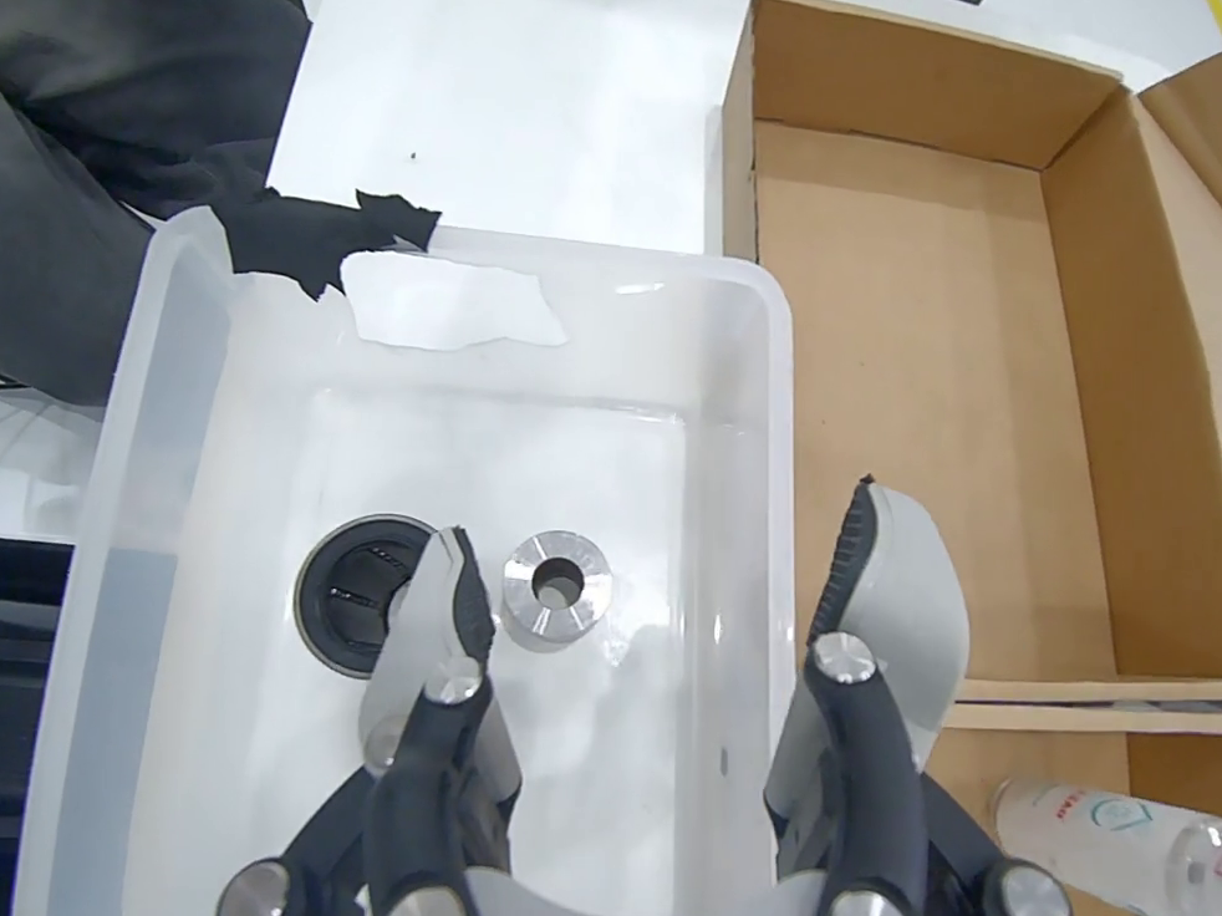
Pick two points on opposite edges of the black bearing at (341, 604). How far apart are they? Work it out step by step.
True size ≈ 4.7 cm
Edges: (318, 660), (381, 515)
Size in the image = sqrt((381 - 318)^2 + (660 - 515)^2) = 158 px
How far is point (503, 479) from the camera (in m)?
0.27
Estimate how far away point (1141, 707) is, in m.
0.22
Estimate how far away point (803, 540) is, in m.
0.28
